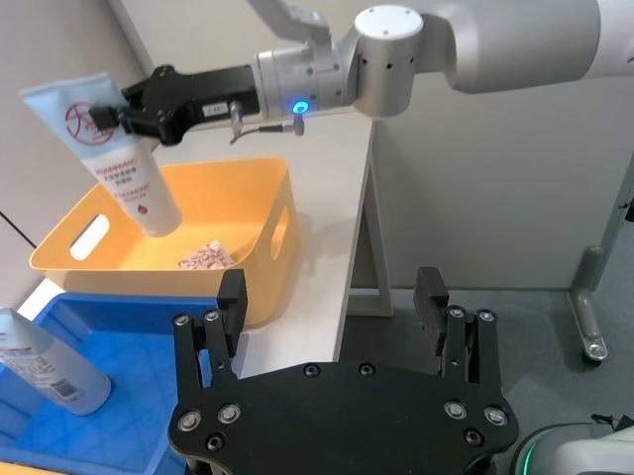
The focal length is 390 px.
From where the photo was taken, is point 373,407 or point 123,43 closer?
point 373,407

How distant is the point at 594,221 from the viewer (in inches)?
34.91

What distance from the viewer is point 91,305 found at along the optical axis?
0.482 m

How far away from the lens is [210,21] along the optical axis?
728 mm

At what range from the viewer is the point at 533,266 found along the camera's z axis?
101.5 cm

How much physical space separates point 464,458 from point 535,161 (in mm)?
857

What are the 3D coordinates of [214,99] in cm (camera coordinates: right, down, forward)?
(-8.8, -11.9, 33.3)

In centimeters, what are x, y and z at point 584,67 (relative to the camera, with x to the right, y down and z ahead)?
(23.0, -14.6, 33.0)

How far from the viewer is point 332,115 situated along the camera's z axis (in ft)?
2.737

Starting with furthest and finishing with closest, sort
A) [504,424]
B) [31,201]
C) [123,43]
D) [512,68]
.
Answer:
1. [123,43]
2. [31,201]
3. [512,68]
4. [504,424]

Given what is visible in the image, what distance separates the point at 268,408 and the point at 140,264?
53.9 cm

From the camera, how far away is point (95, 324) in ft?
1.678

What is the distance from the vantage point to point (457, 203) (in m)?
0.917

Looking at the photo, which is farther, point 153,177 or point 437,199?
point 437,199

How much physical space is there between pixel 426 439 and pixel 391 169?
82.4 cm

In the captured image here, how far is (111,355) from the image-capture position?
48.8 cm

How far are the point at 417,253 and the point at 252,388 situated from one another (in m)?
0.977

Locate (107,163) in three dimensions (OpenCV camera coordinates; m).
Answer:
(-0.196, -0.070, 0.364)

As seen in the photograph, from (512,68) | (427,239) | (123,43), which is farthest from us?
(427,239)

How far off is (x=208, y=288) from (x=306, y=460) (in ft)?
1.179

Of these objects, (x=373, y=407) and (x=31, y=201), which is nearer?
(x=373, y=407)

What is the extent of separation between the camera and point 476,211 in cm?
92.3

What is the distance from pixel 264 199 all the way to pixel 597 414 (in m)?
0.947
